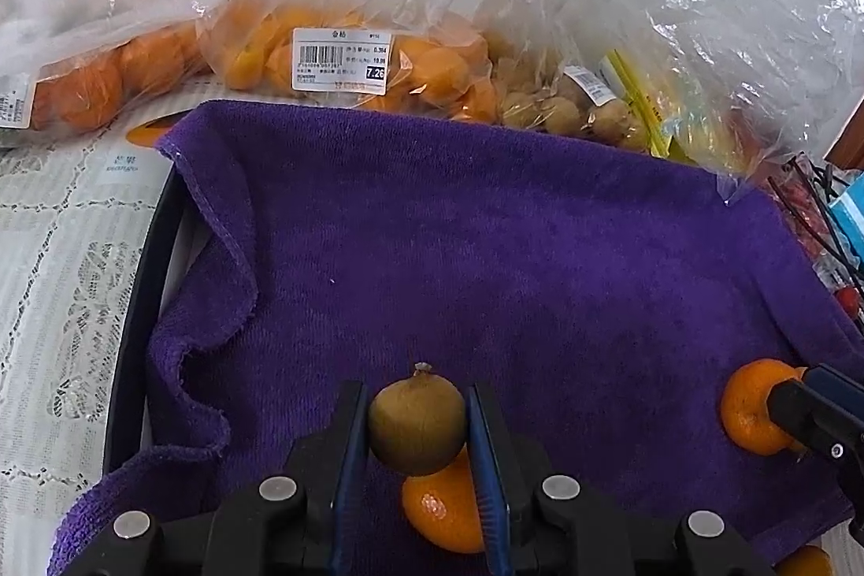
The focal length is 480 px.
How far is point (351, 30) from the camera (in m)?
0.239
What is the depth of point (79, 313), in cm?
14.9
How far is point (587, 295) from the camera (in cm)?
20.7
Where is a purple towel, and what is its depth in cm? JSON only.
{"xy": [584, 278], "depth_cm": 21.4}
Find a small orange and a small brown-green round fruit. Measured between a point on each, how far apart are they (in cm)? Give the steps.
Small orange: pixel (746, 417), depth ≈ 15.8 cm
Small brown-green round fruit: pixel (417, 421), depth ≈ 10.5 cm
Offset across the image ≈ 13.7 cm
Depth offset = 15.8 − 10.5 = 5.3 cm
Distance = √(offset across the image² + depth offset²) = √(13.7² + 5.3²) = 14.7 cm
